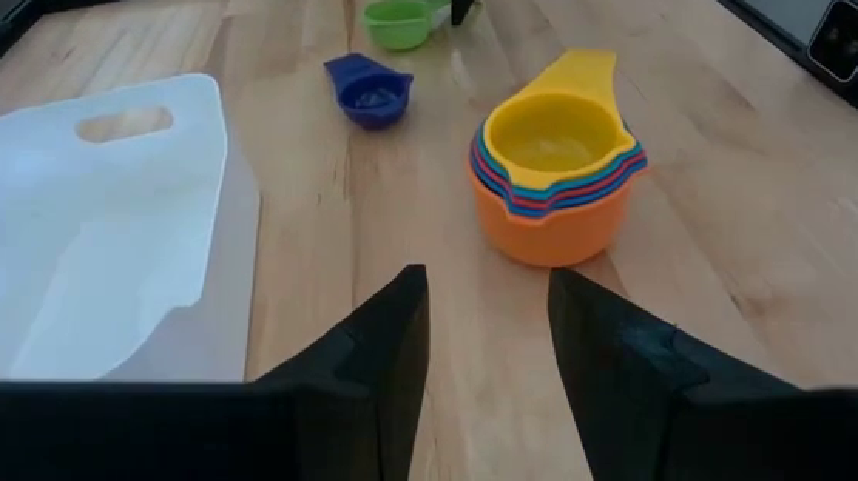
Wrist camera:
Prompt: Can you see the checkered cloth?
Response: nope

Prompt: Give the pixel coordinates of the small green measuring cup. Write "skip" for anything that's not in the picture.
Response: [400, 23]

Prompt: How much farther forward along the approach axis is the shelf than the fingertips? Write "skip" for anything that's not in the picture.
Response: skip

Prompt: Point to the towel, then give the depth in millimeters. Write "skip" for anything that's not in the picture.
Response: skip

